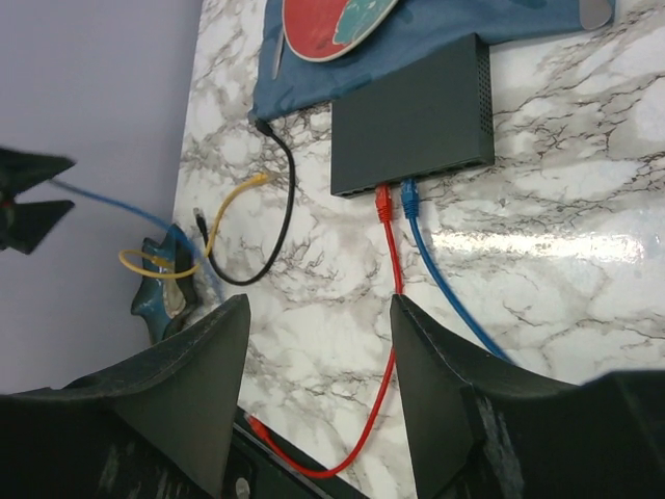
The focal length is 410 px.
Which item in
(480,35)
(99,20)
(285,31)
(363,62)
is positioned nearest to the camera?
(480,35)

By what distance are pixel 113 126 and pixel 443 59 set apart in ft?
1.948

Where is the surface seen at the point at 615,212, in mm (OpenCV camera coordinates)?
(177, -25, 255)

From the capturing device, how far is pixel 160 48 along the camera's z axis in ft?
2.410

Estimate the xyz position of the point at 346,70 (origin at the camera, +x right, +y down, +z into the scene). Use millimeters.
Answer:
(12, -192, 430)

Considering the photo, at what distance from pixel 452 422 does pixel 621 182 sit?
0.830 feet

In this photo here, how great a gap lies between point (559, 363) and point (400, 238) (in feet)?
0.531

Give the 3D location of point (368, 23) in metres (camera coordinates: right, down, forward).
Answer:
(0.032, -0.223, 0.395)

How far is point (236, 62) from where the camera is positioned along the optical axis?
62.7cm

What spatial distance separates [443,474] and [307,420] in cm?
38.7

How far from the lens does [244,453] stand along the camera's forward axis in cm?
51.1

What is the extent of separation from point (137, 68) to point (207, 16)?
154 mm

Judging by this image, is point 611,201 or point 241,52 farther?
point 241,52

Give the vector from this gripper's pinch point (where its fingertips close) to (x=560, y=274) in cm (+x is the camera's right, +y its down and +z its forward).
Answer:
(15.9, -0.4, 12.5)

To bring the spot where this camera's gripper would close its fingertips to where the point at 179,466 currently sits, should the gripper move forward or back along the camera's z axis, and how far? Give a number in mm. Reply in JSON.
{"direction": "back", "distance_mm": 67}

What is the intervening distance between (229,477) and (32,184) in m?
0.410

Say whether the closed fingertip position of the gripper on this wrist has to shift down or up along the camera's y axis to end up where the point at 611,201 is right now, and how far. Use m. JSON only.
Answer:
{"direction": "up", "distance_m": 0.052}

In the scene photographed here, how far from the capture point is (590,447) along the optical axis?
0.039m

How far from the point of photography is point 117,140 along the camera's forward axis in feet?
2.285

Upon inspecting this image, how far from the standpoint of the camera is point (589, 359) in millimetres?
257

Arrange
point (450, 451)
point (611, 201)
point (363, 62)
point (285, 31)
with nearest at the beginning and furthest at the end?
point (450, 451) < point (611, 201) < point (363, 62) < point (285, 31)

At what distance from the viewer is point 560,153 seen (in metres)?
0.281

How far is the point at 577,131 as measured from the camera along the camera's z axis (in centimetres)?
27.5

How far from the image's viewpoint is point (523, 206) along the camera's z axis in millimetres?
297

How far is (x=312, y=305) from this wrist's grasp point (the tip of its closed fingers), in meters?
0.304

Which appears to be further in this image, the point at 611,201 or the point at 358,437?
the point at 358,437

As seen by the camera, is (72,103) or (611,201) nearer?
(611,201)
